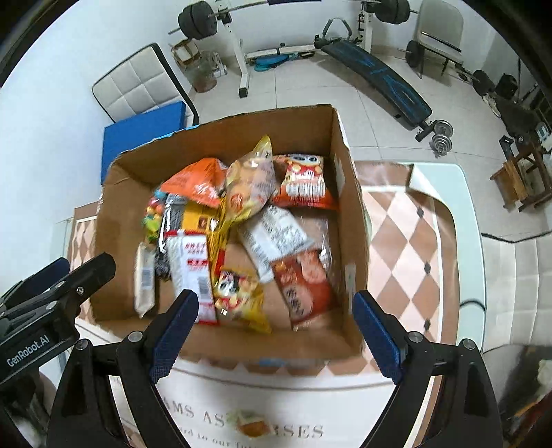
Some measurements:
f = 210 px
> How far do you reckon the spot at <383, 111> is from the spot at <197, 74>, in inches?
It comes to 62.8 inches.
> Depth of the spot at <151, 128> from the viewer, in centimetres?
74.0 centimetres.
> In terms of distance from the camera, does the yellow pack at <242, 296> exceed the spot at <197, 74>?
no
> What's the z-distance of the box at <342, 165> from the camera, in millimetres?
232 millimetres from the camera.
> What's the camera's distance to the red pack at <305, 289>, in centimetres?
Close to 26.7 centimetres.
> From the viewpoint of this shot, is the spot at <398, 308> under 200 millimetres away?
no
